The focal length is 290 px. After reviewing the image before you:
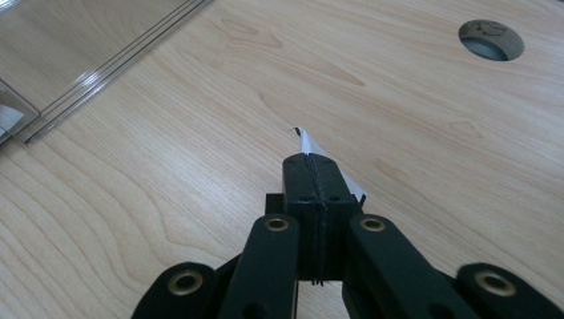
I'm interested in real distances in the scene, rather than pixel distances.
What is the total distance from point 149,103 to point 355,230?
18.0 cm

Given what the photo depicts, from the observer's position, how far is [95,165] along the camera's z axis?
17.8 cm

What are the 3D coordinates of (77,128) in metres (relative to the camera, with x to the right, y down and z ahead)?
(-0.136, -0.021, 0.192)

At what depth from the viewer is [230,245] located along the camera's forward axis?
0.155m

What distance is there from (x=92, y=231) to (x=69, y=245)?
0.041 feet

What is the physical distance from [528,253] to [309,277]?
0.142 meters

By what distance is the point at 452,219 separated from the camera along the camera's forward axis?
161mm

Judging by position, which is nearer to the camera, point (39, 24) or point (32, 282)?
point (32, 282)

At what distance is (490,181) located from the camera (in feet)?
0.565

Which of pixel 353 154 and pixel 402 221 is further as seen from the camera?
pixel 353 154

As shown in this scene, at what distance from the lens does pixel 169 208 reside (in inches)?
6.49

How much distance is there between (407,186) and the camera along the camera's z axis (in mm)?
171

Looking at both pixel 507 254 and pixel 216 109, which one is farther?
pixel 216 109

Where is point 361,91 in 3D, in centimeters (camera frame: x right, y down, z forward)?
(5.7, -4.9, 20.6)

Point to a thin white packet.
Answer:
(306, 142)

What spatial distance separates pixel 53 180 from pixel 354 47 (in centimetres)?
22.7

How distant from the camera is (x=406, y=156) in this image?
0.181 meters

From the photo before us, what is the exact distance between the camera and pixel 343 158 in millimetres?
180
